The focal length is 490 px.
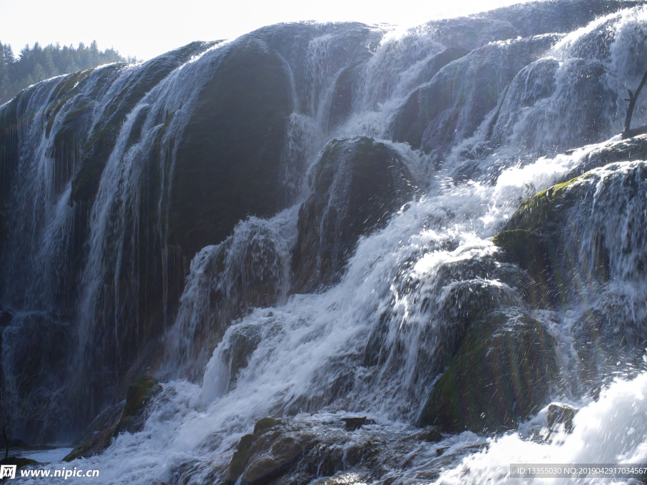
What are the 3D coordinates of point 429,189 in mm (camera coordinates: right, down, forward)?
(2476, -1239, 11528)

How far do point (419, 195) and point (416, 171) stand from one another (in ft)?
4.10

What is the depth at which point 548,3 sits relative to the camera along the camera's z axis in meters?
20.0

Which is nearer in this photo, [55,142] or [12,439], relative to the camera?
[12,439]

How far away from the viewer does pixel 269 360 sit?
9193 mm

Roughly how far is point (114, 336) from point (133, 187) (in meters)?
4.99

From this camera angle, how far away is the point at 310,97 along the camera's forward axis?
18.4m

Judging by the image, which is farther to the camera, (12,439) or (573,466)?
(12,439)

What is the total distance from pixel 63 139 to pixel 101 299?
8.72 meters

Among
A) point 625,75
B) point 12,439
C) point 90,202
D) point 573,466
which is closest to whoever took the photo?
point 573,466

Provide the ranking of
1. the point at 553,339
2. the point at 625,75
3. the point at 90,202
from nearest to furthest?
the point at 553,339
the point at 625,75
the point at 90,202

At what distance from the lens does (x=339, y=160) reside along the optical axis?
12846 mm

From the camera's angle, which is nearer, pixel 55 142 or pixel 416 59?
pixel 416 59

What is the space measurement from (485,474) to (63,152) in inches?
855

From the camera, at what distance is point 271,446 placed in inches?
231

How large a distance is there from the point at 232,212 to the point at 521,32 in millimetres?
13493

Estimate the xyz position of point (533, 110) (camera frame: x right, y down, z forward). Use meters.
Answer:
(4.65, -2.94, 11.02)

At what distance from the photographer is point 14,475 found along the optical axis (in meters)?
8.53

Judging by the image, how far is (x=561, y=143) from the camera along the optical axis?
10200 mm

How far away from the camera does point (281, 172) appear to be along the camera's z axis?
16538mm

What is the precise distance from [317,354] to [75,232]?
13.9 meters

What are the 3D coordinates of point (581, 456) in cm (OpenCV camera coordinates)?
(215, 179, 415)

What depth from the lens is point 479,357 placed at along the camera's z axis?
582cm
